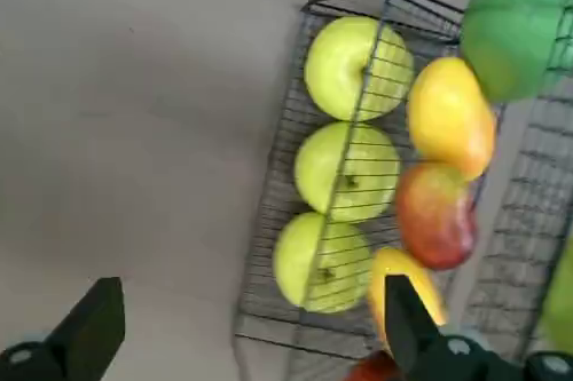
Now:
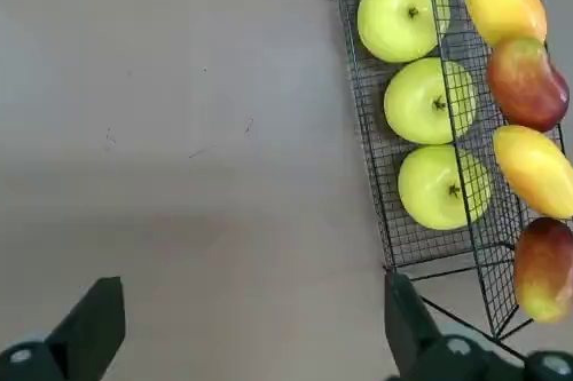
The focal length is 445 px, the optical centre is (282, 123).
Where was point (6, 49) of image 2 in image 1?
out of view
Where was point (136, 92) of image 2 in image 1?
[47, 22]
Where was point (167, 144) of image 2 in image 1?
[60, 93]
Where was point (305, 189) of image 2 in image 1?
[187, 199]
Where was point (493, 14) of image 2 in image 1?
[432, 125]
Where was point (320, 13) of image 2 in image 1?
[283, 23]
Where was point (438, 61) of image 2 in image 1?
[373, 133]
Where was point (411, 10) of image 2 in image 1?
[364, 69]
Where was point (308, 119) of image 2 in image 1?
[221, 129]
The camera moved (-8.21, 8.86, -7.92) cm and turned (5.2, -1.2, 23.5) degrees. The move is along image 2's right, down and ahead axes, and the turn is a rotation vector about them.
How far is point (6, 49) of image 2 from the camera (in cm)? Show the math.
In image 1: out of view, so can't triangulate
Depth ≈ 60.2 cm
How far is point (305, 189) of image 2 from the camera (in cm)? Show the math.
In image 1: (187, 199)
Lens distortion: small
Without the rotation = (187, 199) rotated by (-5.2, 1.2, -23.5) degrees = (241, 271)
Disparity in y = 271 − 189 = 82 px
Pixels from centre = 271 − 123 = 148 px
Depth = (focal length × move down − pixels from centre × move ahead) / disparity = (445 × 8.86 − 148 × (-7.92)) / 82 = (3942.7 − (-1172.16)) / 82 = 5114.86 / 82 = 62.4 cm
